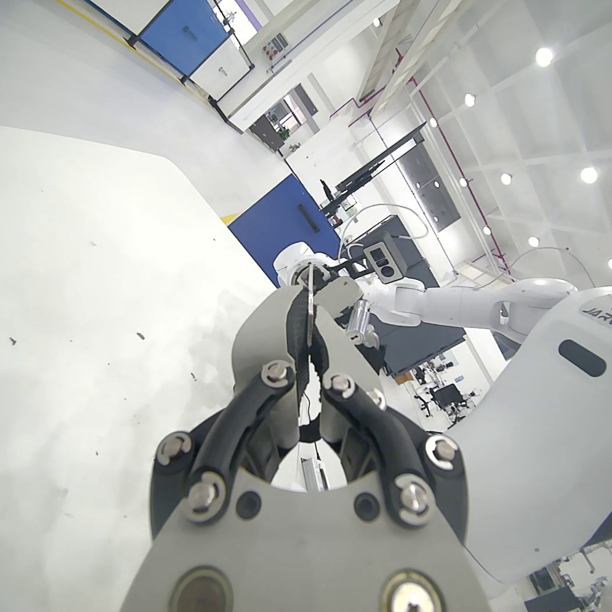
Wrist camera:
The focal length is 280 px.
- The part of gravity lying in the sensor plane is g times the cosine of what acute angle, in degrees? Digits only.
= 15
